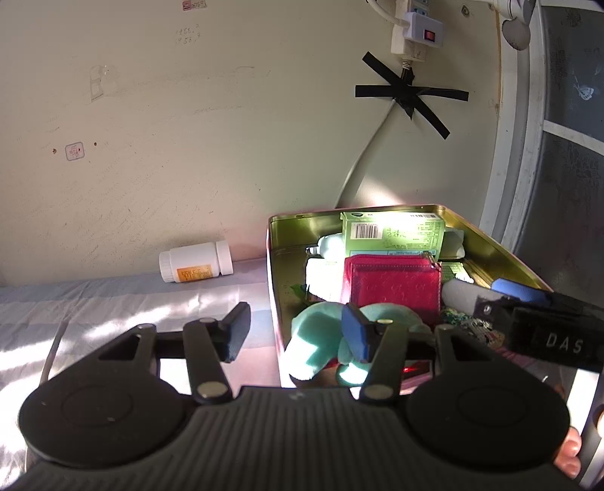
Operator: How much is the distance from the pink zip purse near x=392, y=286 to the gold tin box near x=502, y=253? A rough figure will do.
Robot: 0.19 m
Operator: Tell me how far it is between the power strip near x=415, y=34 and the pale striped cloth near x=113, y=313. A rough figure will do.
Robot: 0.55 m
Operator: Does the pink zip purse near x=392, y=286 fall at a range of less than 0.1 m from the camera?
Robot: no
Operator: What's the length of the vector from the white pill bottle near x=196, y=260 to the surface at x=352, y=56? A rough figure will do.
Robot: 0.36 m
